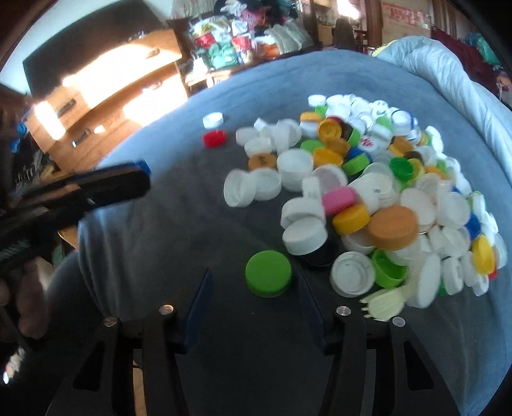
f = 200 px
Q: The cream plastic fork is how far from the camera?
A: 3.9 inches
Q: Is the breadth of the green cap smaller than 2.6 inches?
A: Yes
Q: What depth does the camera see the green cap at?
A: 4.7 inches
